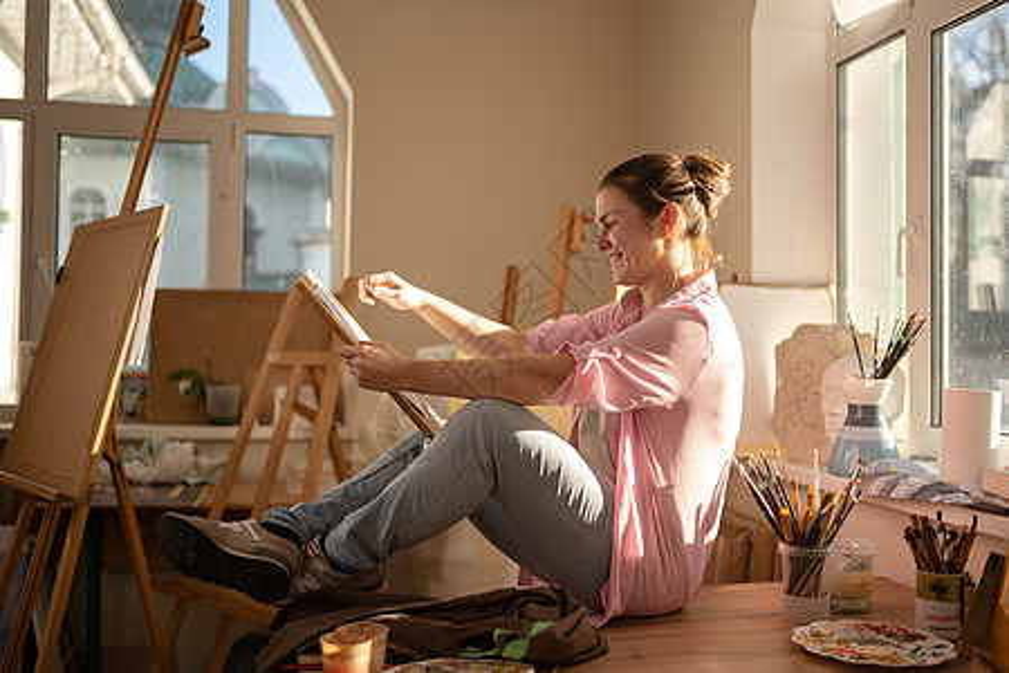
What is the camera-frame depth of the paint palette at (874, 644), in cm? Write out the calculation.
Edge pixels: (790, 637), (958, 652)
Physical size parallel to the image plane ≈ 26.8 cm
Size in the image = √((958 − 790)² + (652 − 637)²) = 169 px
Focal length ≈ 1030 px
Distance from the camera = focal length × physical size ÷ size in the image = 1030 × 26.8 ÷ 169 = 163.3 cm
